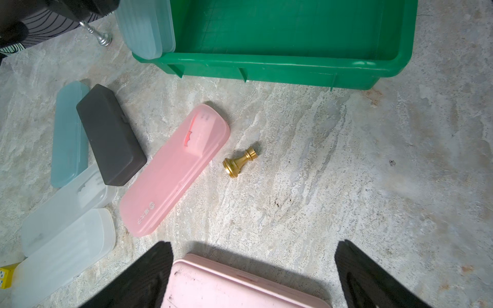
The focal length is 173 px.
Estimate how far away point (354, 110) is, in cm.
22.1
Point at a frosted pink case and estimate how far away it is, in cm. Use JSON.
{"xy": [173, 170], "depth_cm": 25.7}
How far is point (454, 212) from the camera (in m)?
0.18
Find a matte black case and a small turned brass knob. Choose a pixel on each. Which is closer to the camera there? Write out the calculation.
Matte black case: at (109, 133), depth ≈ 29.8 cm
Small turned brass knob: at (238, 163), depth ≈ 23.2 cm
Comparison: 23.2 < 29.8
Closer to the camera: small turned brass knob
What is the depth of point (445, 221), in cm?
17.6
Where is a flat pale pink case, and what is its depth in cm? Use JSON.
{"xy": [240, 288], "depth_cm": 19.3}
